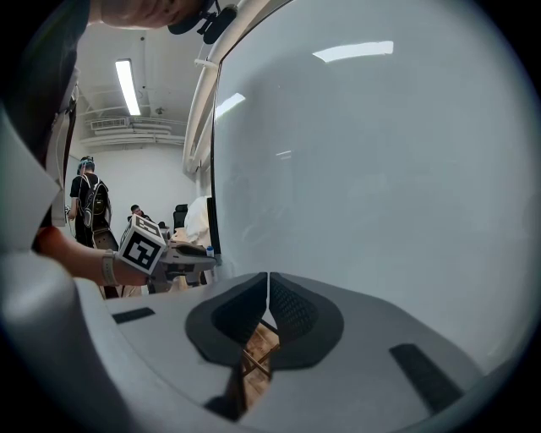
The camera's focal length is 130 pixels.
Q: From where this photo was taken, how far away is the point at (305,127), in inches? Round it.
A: 6 inches
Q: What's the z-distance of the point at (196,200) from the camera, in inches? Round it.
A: 40 inches
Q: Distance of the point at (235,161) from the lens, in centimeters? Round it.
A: 27 centimeters
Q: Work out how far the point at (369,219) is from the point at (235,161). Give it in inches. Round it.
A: 11 inches
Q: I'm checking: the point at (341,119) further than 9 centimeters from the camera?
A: yes
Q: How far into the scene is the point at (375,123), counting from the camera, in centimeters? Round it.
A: 10 centimeters
